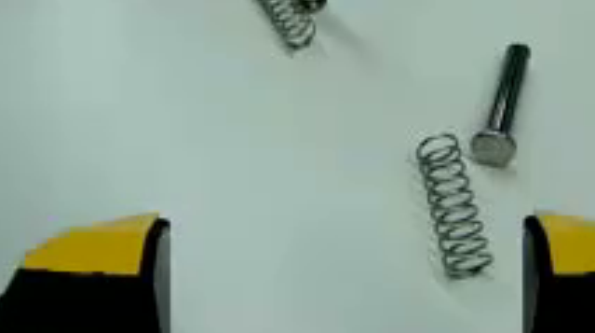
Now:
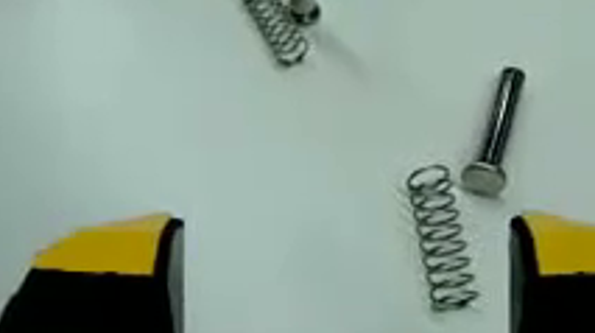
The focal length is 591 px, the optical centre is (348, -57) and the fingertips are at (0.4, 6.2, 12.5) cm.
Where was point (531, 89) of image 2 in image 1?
[537, 66]
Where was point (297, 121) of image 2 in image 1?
[302, 104]
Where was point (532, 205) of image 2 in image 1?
[544, 205]
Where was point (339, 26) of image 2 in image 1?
[343, 13]
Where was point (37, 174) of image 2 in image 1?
[41, 165]
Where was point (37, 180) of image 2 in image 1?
[41, 170]
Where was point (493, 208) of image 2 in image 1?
[503, 180]
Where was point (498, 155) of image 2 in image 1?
[506, 124]
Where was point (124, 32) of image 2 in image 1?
[131, 24]
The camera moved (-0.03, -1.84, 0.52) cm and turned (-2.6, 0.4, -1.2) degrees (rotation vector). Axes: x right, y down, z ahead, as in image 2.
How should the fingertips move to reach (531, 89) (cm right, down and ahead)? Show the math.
In image 1: (537, 66)
Lens distortion: noticeable, but triangulation still works here
With the camera's turn undone = (537, 66) rotated by (2.6, -0.4, 1.2) degrees = (529, 42)
Shift in y = 42 - 89 = -47 px
Pixels from centre = 42 - (-57) = 99 px
Depth = (focal length * move down - pixels from centre * move ahead) / shift = (591 * (-1.84) - 99 * 0.52) / (-47) = (-1087.44 - 51.48) / (-47) = -1138.92 / (-47) = 24.2 cm
Right of the camera: about 8.0 cm
Down from the camera: about 6.3 cm
Offset = (right, down, depth) - fingertips = (8.0, 6.3, 24.2) - (0.4, 6.2, 12.5) = (7.6, 0.1, 11.7) cm
Would closing now pinch that exact spot? no
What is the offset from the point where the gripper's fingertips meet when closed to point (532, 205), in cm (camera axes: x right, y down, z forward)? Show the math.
In image 1: (544, 205)
Lens distortion: too large to triangulate
Depth by eye: about 19.4 cm
Right of the camera: about 6.7 cm
Down from the camera: about 9.6 cm
Offset = (right, down, depth) - fingertips = (6.7, 9.6, 19.4) - (0.4, 6.2, 12.5) = (6.3, 3.4, 6.9) cm
Would closing now pinch that exact spot? no
